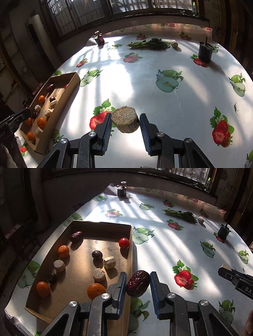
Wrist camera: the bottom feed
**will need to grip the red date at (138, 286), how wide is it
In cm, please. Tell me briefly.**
About 2.1 centimetres, judging by the image.

